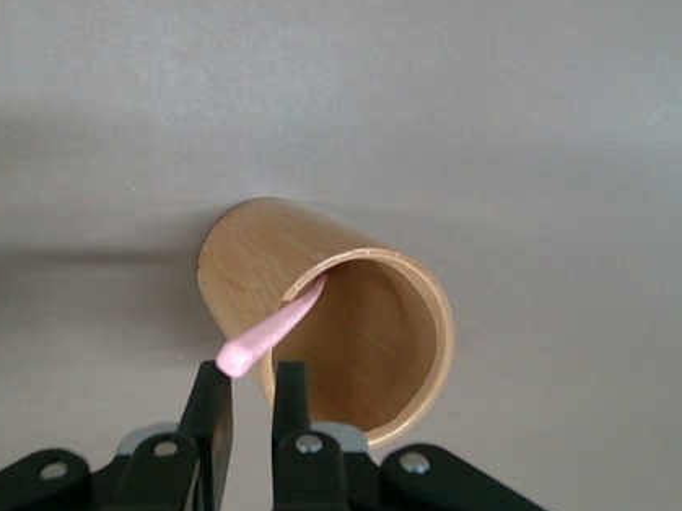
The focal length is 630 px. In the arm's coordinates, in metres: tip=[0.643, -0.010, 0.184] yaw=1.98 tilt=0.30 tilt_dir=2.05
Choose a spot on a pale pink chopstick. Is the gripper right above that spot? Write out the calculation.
Pale pink chopstick: at (243, 350)
Spot straight below the gripper: (170, 249)
Offset right in the picture ≈ -0.002 m
Offset up in the picture ≈ 0.011 m, ignoring height (the point only appears below the landing spot because of the viewpoint)
Picture right, in the arm's axes = (cos(yaw), sin(yaw)) = (cos(1.98), sin(1.98)) = (-0.398, 0.917)
Picture up, in the arm's axes = (-sin(yaw), cos(yaw)) = (-0.917, -0.398)
Move = offset right × picture right + offset up × picture up = -0.002 × (-0.398, 0.917) + 0.011 × (-0.917, -0.398) = (-0.009, -0.006) m
Goal = tip + move = (0.643, -0.010) + (-0.009, -0.006) = (0.634, -0.016) m
Length of the move = √((-0.009)² + (-0.006)²) = 0.011 m
Lined up (within 0.02 m)? 0.011 < 0.02, so yes
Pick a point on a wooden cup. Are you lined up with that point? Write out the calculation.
Wooden cup: at (373, 342)
Spot straight below the gripper: (170, 249)
Offset right in the picture ≈ 0.081 m
Offset up in the picture ≈ -0.033 m
Picture right, in the arm's axes = (cos(yaw), sin(yaw)) = (cos(1.98), sin(1.98)) = (-0.398, 0.917)
Picture up, in the arm's axes = (-sin(yaw), cos(yaw)) = (-0.917, -0.398)
Move = offset right × picture right + offset up × picture up = 0.081 × (-0.398, 0.917) + (-0.033) × (-0.917, -0.398) = (-0.002, 0.087) m
Goal = tip + move = (0.643, -0.010) + (-0.002, 0.087) = (0.641, 0.077) m
Length of the move = √((-0.002)² + 0.087²) = 0.087 m
Lined up (within 0.02 m)? 0.087 ≥ 0.02, so no
